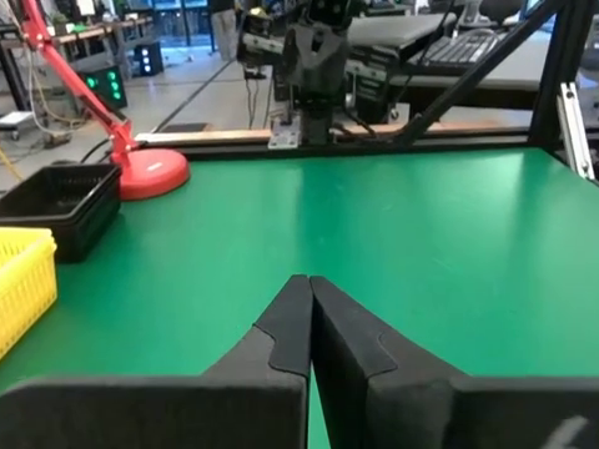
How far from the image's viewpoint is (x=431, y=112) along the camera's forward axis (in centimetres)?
67.0

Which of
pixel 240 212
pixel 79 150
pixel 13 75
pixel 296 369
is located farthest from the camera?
pixel 13 75

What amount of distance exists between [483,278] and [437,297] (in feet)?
0.18

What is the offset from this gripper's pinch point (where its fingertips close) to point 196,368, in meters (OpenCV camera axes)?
(-0.080, 0.090, 0.192)

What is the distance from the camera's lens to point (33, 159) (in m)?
3.21

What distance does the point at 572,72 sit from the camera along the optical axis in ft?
2.09

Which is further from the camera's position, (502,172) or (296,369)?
(502,172)

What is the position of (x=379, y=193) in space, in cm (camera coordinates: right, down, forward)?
(10.7, -4.1, 55.5)

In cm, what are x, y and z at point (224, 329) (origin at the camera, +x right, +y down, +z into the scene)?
(-6.4, 8.9, 33.8)

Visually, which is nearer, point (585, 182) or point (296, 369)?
point (296, 369)

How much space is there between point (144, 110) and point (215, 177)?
4.30 metres

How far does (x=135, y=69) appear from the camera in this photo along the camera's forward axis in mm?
5319

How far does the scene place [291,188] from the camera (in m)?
0.58

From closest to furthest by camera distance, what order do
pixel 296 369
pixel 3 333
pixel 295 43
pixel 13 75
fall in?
pixel 296 369 → pixel 3 333 → pixel 295 43 → pixel 13 75

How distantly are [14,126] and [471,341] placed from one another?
4.43 meters

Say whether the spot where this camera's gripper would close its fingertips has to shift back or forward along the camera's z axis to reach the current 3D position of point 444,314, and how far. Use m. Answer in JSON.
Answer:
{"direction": "forward", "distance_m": 0.239}

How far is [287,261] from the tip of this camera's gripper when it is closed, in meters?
0.32

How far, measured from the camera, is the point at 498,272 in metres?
0.40

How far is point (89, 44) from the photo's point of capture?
4579mm

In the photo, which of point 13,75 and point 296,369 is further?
point 13,75

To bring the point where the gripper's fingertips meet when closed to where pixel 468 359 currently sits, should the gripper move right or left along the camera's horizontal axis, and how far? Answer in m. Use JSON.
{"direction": "right", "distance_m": 0.123}

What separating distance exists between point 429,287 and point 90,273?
1.125 feet

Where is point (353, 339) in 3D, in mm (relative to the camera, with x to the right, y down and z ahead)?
(9, 20, 71)

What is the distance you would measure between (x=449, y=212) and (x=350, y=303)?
453mm

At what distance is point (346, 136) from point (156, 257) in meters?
0.42

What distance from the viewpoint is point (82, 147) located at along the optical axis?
341.2 cm

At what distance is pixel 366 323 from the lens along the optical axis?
0.08 metres
